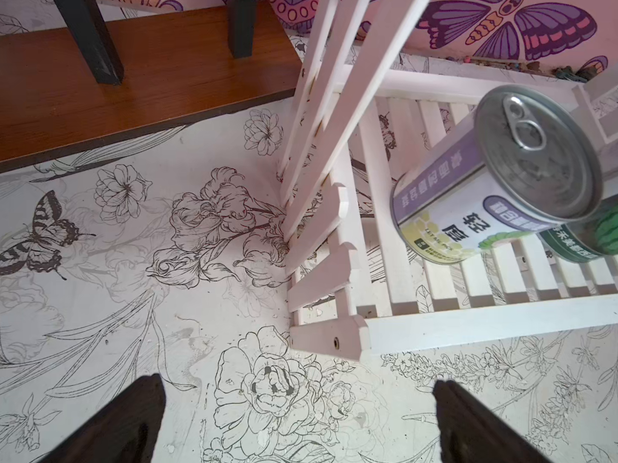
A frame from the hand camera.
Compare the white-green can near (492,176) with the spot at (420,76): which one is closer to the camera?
The white-green can near (492,176).
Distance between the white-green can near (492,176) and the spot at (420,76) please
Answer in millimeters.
Roughly 158 millimeters.
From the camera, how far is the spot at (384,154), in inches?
Roughly 9.1 inches.
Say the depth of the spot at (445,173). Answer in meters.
Roughly 0.162 meters.
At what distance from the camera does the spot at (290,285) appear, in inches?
Roughly 12.3 inches.
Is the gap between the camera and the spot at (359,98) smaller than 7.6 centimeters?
No.
